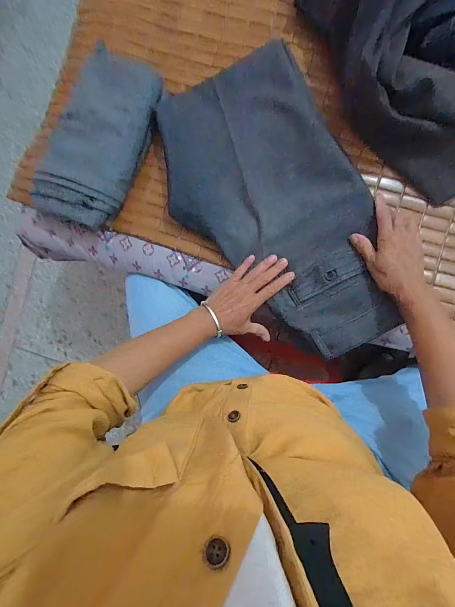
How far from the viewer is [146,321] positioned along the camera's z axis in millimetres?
541

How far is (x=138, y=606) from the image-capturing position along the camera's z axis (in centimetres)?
12.9

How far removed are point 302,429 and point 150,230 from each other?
1.341ft

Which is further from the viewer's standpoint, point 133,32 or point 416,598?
point 133,32

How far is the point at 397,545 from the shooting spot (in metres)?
0.176

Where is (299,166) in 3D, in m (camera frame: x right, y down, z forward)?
(0.113, -0.214, 0.489)

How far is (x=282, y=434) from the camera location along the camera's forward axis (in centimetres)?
27.8

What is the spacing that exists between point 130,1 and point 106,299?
2.527 feet

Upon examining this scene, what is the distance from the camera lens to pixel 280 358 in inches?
28.21

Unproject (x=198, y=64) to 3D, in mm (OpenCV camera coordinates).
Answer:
(-51, -420, 563)

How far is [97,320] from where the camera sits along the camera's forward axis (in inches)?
42.85

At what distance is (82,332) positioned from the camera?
109.9 centimetres

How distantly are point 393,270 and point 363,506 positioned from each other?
30.9cm

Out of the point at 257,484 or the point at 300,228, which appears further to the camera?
the point at 300,228

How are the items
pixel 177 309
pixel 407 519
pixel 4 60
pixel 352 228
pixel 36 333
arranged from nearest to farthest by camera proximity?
pixel 407 519, pixel 352 228, pixel 177 309, pixel 36 333, pixel 4 60

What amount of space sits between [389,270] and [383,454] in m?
0.240

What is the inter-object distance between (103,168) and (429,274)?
1.809 feet

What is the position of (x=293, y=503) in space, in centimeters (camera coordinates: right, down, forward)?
(4.5, 13.7, 20.5)

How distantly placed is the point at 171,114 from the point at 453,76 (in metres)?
0.409

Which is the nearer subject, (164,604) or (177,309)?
(164,604)

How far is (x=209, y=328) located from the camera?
1.497 feet

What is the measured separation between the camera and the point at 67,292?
1.095 meters

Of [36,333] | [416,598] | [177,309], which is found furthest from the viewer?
[36,333]
